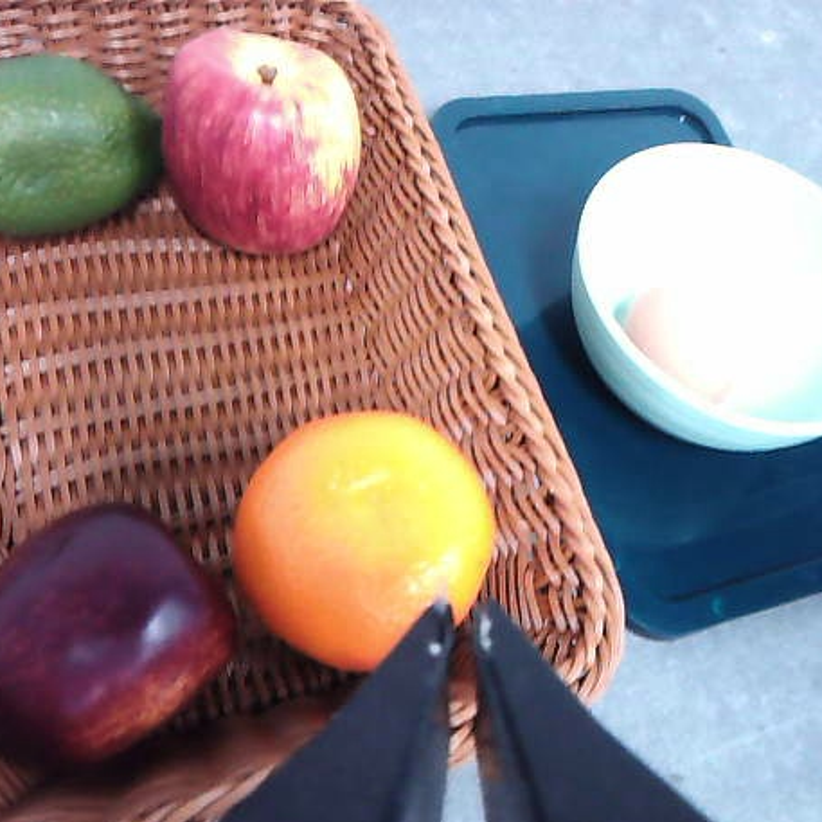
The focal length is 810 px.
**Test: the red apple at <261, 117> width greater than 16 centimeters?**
no

